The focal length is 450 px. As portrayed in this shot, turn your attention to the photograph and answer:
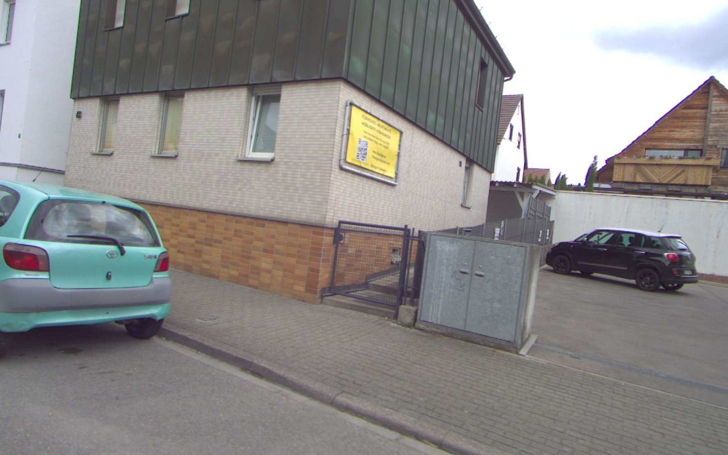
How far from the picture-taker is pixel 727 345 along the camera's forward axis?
7.03m

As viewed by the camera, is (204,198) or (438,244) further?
(204,198)

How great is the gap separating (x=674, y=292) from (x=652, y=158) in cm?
1468

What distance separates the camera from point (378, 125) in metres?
8.14

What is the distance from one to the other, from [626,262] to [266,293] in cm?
1088

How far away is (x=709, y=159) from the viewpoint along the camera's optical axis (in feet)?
77.0

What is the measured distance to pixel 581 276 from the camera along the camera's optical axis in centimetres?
1487

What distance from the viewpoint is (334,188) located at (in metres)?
7.15

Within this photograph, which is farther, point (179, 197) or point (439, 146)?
point (439, 146)

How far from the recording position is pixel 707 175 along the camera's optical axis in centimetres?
2364

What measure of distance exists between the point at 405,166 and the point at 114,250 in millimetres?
6161

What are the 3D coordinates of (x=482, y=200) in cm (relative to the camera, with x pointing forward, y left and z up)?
(1431, -379, 85)

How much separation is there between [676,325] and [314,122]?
7458 mm

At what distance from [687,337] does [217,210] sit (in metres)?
8.37

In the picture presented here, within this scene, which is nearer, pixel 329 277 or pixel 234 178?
pixel 329 277

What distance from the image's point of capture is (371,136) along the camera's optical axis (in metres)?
7.92

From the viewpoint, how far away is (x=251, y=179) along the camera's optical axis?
792 cm

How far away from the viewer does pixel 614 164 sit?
2715 cm

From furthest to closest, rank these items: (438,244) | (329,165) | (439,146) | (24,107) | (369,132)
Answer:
1. (24,107)
2. (439,146)
3. (369,132)
4. (329,165)
5. (438,244)

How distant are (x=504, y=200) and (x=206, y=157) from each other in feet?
50.9

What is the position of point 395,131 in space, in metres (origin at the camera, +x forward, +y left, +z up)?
(8.67, -0.60, 1.79)

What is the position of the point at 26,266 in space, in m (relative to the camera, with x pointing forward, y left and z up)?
(3.68, 2.81, -0.31)

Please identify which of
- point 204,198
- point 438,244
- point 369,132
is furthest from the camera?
point 204,198
